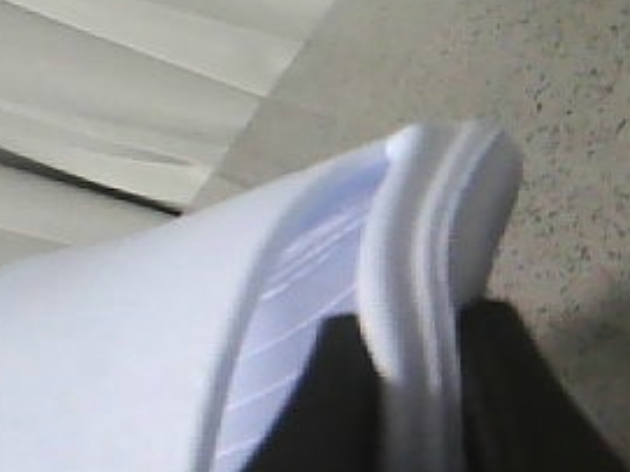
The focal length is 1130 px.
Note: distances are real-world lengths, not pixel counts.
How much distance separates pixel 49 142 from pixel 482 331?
0.820 meters

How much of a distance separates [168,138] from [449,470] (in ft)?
2.504

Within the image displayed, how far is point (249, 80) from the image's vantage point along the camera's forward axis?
2.595 feet

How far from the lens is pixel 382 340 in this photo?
10.6cm

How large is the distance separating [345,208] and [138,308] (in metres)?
0.036

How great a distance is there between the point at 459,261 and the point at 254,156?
0.680 metres

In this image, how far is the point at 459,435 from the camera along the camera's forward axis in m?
0.095

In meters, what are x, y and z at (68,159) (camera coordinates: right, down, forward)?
(-0.194, -0.062, 0.922)

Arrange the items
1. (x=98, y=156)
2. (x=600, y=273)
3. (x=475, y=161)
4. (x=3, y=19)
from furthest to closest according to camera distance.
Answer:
1. (x=98, y=156)
2. (x=3, y=19)
3. (x=600, y=273)
4. (x=475, y=161)

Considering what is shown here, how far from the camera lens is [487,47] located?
0.437 metres

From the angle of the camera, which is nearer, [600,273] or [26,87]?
[600,273]

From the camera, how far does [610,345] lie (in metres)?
0.294

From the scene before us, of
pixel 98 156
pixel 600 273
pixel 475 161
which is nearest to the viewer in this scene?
pixel 475 161

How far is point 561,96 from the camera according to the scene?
1.187ft

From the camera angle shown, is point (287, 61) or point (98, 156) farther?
point (98, 156)

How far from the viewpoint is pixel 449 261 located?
0.115 meters

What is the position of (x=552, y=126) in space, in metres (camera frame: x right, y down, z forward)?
(0.077, -0.035, 0.363)

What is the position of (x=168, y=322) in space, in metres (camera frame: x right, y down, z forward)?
(-0.020, 0.012, 0.164)

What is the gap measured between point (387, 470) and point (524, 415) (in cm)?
1.2

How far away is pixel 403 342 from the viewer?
0.347ft

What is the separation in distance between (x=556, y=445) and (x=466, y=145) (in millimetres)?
49

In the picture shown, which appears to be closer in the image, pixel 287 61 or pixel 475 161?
pixel 475 161

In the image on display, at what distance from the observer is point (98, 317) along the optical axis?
0.176 meters
